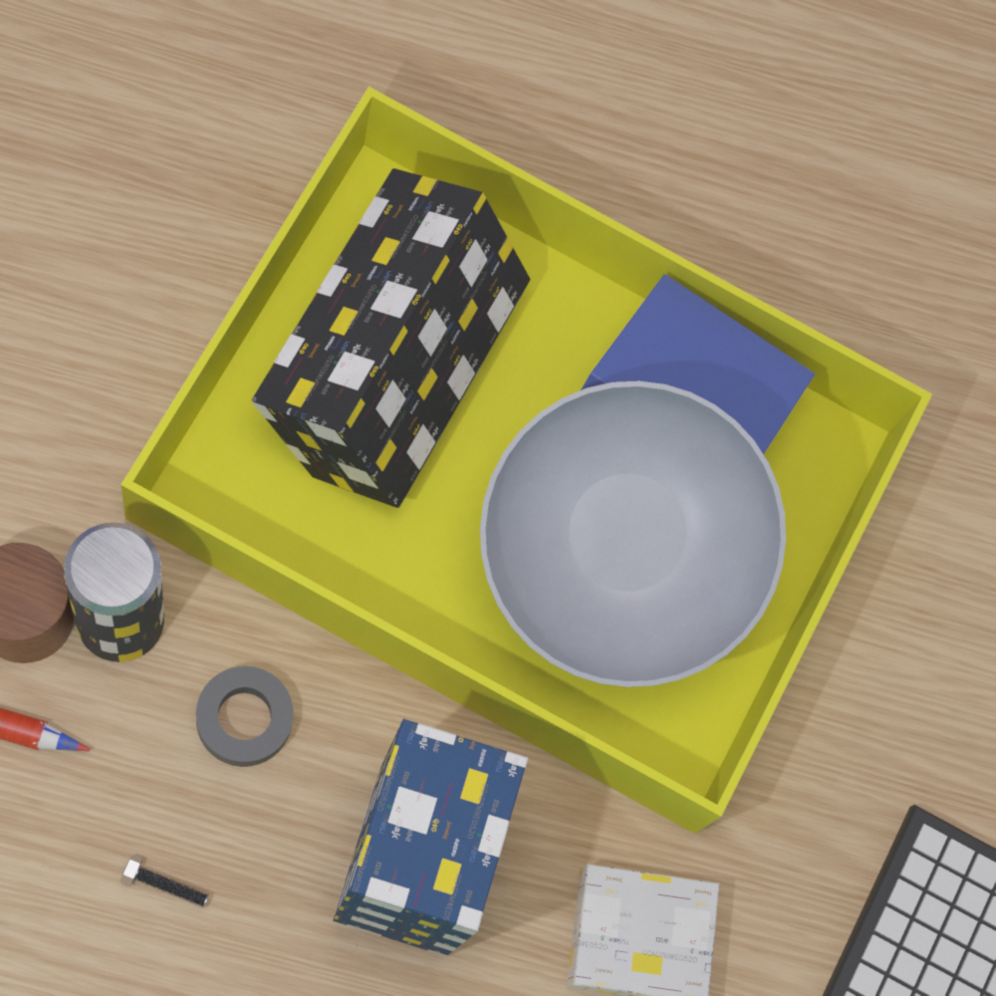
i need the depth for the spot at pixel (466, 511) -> The range from the camera to the spot at pixel (466, 511) is 4.7 ft.
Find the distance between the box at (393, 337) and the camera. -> The box at (393, 337) sits 4.4 ft from the camera.
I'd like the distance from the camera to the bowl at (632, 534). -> The camera sees the bowl at (632, 534) at a depth of 4.5 ft.
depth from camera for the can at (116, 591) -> Relative to the camera, the can at (116, 591) sits at a depth of 4.1 ft.
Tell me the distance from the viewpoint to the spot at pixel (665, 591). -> From where the picture was taken, the spot at pixel (665, 591) is about 4.5 ft away.
